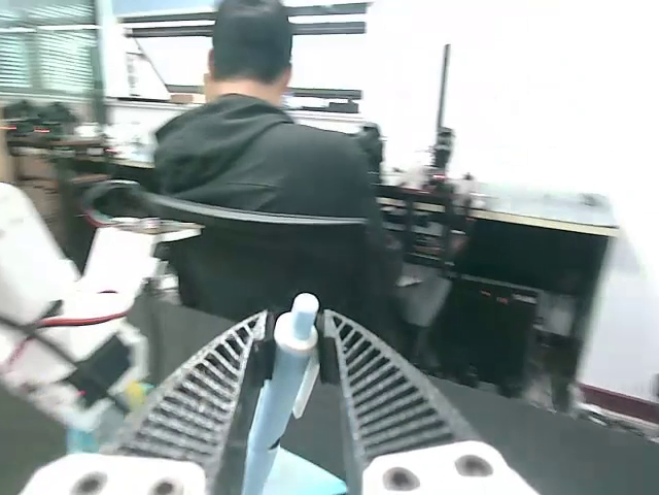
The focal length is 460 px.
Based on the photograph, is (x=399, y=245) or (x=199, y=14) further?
(x=199, y=14)

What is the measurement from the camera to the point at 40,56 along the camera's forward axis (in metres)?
3.088

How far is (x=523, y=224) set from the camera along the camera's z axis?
151.0cm

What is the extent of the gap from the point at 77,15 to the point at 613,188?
10.580 feet

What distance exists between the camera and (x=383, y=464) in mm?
76

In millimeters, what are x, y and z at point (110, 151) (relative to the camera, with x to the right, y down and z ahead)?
(-1189, -500, 2414)

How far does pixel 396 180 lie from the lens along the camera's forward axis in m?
1.345

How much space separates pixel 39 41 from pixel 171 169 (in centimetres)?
307.5

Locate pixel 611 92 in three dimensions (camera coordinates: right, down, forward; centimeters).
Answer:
(90.0, -51.6, 154.7)

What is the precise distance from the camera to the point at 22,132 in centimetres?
267.3

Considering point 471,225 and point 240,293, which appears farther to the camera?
point 471,225

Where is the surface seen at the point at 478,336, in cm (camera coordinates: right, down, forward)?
(51.0, 32.8, 171.8)

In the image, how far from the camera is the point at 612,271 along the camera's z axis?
1621 mm

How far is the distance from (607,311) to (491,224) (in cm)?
52.4

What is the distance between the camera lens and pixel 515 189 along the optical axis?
1.779m

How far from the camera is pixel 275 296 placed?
0.806 metres

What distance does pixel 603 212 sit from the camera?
5.075 feet

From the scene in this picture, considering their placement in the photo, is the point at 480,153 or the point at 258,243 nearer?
the point at 258,243

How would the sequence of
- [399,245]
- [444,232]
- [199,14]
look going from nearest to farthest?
1. [399,245]
2. [444,232]
3. [199,14]

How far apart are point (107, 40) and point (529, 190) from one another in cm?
265.5

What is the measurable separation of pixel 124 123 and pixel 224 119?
2387 mm

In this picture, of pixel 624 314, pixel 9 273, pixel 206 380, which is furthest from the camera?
pixel 624 314

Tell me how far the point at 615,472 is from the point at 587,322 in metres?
1.457
